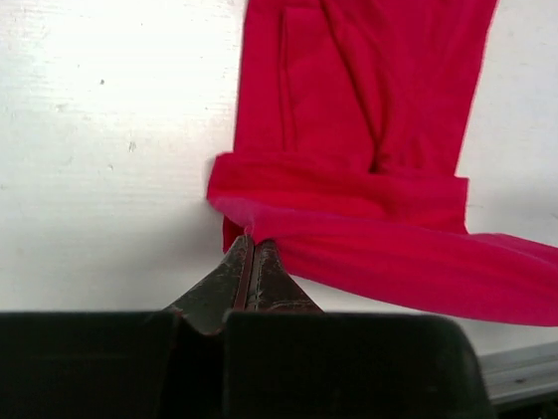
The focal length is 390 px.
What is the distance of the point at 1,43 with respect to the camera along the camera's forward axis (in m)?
0.229

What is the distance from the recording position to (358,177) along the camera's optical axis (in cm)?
30.4

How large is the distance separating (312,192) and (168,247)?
0.375 ft

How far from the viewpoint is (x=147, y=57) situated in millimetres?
257

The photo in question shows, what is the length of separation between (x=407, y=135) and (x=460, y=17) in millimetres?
106

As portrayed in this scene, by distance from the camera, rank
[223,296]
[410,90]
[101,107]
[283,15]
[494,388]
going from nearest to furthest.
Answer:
[223,296], [101,107], [283,15], [410,90], [494,388]

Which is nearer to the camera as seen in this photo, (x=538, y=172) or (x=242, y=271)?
(x=242, y=271)

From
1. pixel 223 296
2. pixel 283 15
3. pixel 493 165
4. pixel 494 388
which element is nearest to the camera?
pixel 223 296

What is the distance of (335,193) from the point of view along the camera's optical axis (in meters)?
0.305

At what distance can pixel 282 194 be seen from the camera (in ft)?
0.954

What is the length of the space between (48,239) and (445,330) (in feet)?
0.907

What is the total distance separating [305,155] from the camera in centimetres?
29.6

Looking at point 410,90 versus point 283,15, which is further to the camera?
point 410,90

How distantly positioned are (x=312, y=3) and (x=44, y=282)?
0.886 feet

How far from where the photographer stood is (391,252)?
0.631ft

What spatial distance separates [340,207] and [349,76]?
0.333 ft

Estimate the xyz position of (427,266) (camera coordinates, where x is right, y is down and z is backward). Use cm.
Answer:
(7.6, 2.9, -20.1)

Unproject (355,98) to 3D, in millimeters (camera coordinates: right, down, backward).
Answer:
(60, -87, -305)

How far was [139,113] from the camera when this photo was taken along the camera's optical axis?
26.1 cm

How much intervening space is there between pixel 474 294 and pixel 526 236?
23.1 centimetres

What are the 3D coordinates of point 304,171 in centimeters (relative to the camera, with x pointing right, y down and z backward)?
(1.9, -2.8, -29.1)

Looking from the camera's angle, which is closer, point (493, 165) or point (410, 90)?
point (410, 90)

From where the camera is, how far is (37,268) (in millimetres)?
254
